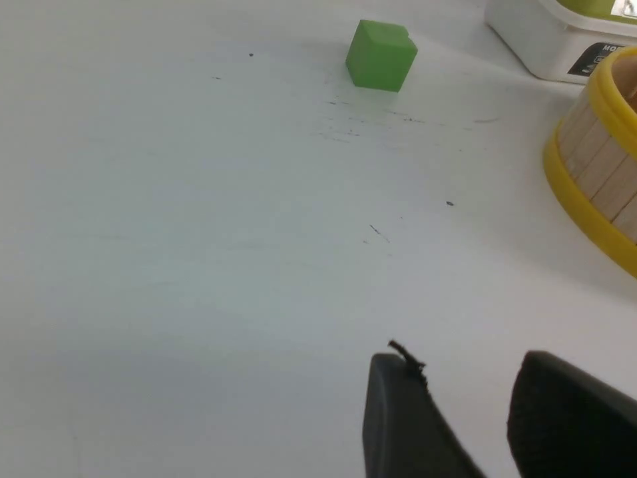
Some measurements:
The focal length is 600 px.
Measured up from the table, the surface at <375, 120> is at 0 mm.
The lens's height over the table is 183 mm.
